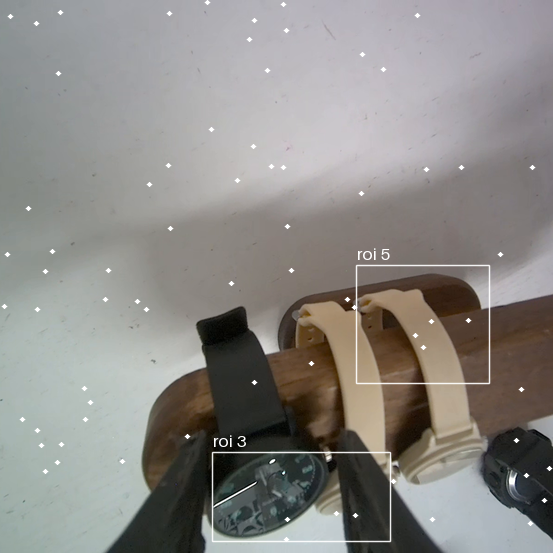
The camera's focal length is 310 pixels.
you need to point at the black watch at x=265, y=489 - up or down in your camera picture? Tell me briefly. Down, in the image.
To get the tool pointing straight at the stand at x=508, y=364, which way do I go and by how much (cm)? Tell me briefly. Adjust 9.0cm to the right and 0.5cm up.
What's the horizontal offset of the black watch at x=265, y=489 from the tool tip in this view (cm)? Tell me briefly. Looks like 0.4cm to the left.
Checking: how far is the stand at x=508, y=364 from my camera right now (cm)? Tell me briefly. I'd say 11.9cm.
